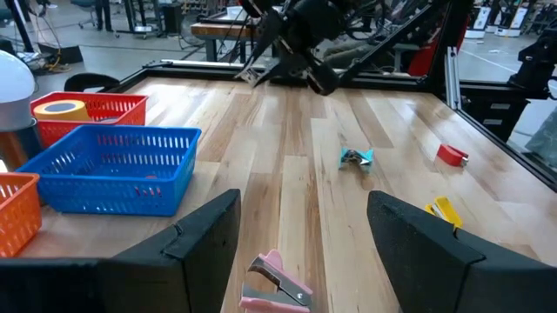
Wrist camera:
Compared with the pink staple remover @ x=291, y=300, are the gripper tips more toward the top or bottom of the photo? Top
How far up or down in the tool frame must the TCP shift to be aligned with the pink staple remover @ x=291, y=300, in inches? Down by 4.9 in
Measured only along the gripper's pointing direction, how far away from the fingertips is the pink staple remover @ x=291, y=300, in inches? 2.9 in
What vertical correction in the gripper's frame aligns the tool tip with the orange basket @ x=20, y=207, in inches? Down by 2.7 in
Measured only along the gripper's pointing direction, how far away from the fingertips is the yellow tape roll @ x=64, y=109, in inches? 12.0 in
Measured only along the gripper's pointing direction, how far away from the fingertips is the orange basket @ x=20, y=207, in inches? 4.7 in
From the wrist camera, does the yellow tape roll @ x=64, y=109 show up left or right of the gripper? Left
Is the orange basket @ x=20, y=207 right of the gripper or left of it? Left
